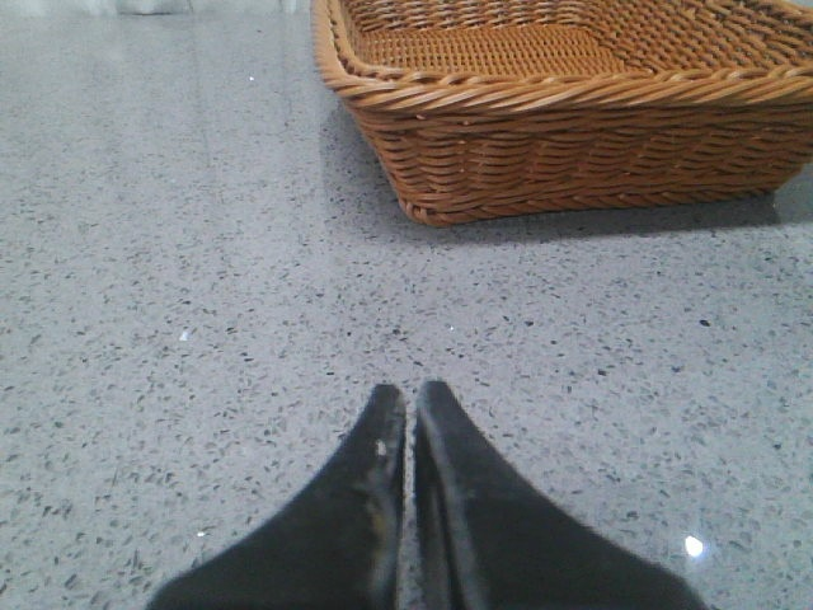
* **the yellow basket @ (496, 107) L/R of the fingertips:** Right
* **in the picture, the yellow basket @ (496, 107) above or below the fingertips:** Above
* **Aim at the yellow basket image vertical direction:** Up
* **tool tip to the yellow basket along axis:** 113mm
